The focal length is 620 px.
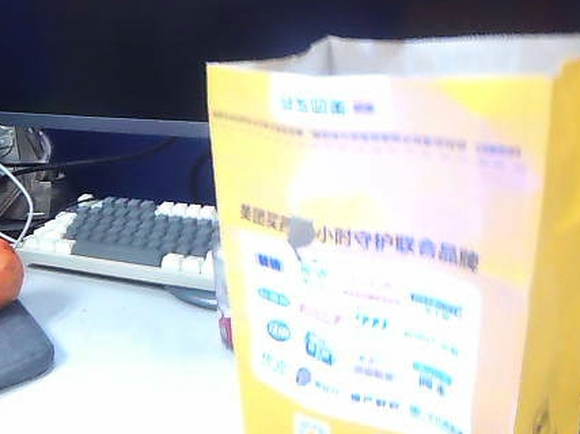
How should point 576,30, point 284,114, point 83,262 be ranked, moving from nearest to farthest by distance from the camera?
1. point 284,114
2. point 576,30
3. point 83,262

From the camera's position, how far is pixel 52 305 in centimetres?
64.0

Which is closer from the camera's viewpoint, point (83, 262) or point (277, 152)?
point (277, 152)

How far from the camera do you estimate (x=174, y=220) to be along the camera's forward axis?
72.5cm

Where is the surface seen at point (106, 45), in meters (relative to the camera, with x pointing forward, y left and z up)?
(0.614, 0.185, 0.173)

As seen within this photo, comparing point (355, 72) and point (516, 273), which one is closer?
point (516, 273)

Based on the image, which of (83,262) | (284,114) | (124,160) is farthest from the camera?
(124,160)

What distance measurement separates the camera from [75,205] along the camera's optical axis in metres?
0.783

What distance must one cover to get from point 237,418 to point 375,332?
0.236m

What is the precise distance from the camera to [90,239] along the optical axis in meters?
0.707

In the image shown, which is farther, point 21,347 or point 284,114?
point 21,347

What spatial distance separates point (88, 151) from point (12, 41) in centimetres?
18.7

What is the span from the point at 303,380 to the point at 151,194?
0.574 meters

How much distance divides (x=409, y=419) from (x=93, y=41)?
1.646 ft

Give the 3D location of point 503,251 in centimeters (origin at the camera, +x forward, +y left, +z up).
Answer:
(22.1, -7.4, -1.2)

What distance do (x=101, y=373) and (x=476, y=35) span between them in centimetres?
41.9

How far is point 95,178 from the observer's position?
32.34 inches

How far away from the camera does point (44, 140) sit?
2.542 ft

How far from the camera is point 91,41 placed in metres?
0.618

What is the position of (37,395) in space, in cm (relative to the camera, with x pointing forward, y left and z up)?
(49.6, 20.7, -14.7)

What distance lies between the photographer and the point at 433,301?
24.7 cm

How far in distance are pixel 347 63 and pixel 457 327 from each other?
154mm

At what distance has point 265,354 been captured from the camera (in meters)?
0.317
